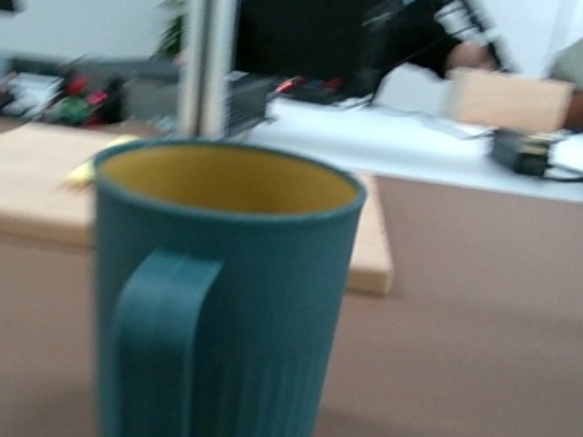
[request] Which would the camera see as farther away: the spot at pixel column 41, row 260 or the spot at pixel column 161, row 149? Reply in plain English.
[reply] Between the spot at pixel column 41, row 260 and the spot at pixel column 161, row 149, the one lying at greater depth is the spot at pixel column 41, row 260.
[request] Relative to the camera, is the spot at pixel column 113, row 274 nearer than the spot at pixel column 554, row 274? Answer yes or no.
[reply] yes
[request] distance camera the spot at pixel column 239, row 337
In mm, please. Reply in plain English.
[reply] The distance from the camera to the spot at pixel column 239, row 337 comes out to 155 millimeters.
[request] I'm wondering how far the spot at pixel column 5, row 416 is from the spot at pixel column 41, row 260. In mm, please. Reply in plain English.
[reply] Going straight from the spot at pixel column 41, row 260 to the spot at pixel column 5, row 416 covers 144 millimeters.
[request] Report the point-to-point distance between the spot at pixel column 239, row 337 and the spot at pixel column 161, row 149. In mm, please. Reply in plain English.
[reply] In the real scene, the spot at pixel column 239, row 337 and the spot at pixel column 161, row 149 are separated by 81 millimeters, point to point.
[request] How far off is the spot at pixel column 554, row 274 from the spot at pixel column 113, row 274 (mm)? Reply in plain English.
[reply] The segment joining the spot at pixel column 113, row 274 and the spot at pixel column 554, row 274 has a length of 351 millimeters.
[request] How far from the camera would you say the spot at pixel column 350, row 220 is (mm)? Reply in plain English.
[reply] The camera sees the spot at pixel column 350, row 220 at a depth of 164 millimeters.
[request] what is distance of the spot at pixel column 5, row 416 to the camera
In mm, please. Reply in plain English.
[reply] The spot at pixel column 5, row 416 sits 207 millimeters from the camera.
